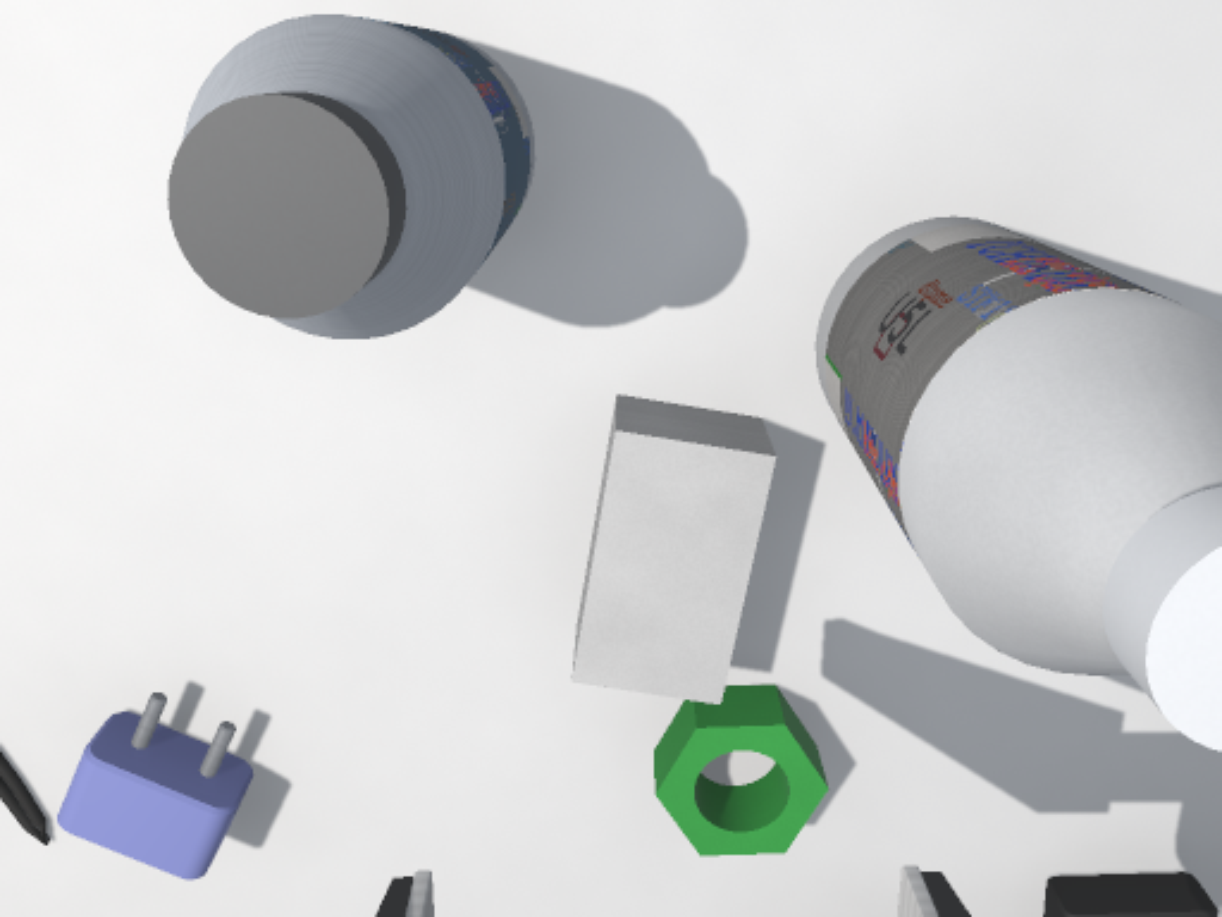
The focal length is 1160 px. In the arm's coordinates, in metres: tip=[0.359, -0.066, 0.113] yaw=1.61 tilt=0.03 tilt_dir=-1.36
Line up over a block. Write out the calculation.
Block: at (671, 548)
Spot straight below the gripper: (650, 555)
Gap right in the image ~ 0.005 m
Gap up in the image ~ 0.002 m
Image right, in the arm's axes = (cos(yaw), sin(yaw)) = (cos(1.61), sin(1.61)) = (-0.039, 0.999)
Image up, in the arm's axes = (-sin(yaw), cos(yaw)) = (-0.999, -0.039)
Move = gap right * image right + gap up * image up = 0.005 * (-0.039, 0.999) + 0.002 * (-0.999, -0.039) = (-0.002, 0.005) m
New position = tip + move = (0.359, -0.066) + (-0.002, 0.005) = (0.357, -0.061) m
Distance to move = sqrt((-0.002)**2 + 0.005**2) = 0.005 m
Lined up before the move (within 0.02 m)? 0.005 < 0.02, so yes
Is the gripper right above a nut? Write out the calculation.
Nut: at (748, 805)
Spot straight below the gripper: (650, 555)
Gap right in the image ~ 0.027 m
Gap up in the image ~ -0.082 m
Image right, in the arm's axes = (cos(yaw), sin(yaw)) = (cos(1.61), sin(1.61)) = (-0.039, 0.999)
Image up, in the arm's axes = (-sin(yaw), cos(yaw)) = (-0.999, -0.039)
Move = gap right * image right + gap up * image up = 0.027 * (-0.039, 0.999) + (-0.082) * (-0.999, -0.039) = (0.081, 0.030) m
New position = tip + move = (0.359, -0.066) + (0.081, 0.030) = (0.440, -0.036) m
Distance to move = sqrt(0.081**2 + 0.030**2) = 0.086 m
Lined up (within 0.02 m)? 0.086 >= 0.02, so no
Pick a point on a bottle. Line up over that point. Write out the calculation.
Bottle: at (1044, 450)
Spot straight below the gripper: (650, 555)
Gap right in the image ~ 0.052 m
Gap up in the image ~ 0.055 m
Image right, in the arm's axes = (cos(yaw), sin(yaw)) = (cos(1.61), sin(1.61)) = (-0.039, 0.999)
Image up, in the arm's axes = (-sin(yaw), cos(yaw)) = (-0.999, -0.039)
Move = gap right * image right + gap up * image up = 0.052 * (-0.039, 0.999) + 0.055 * (-0.999, -0.039) = (-0.057, 0.050) m
New position = tip + move = (0.359, -0.066) + (-0.057, 0.050) = (0.302, -0.016) m
Distance to move = sqrt((-0.057)**2 + 0.050**2) = 0.076 m
Lined up before the move (within 0.02 m)? 0.076 >= 0.02, so no
